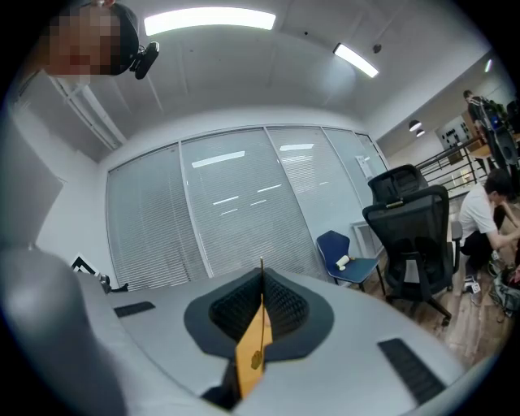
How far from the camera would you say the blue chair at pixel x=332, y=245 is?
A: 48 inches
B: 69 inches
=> A: 48 inches
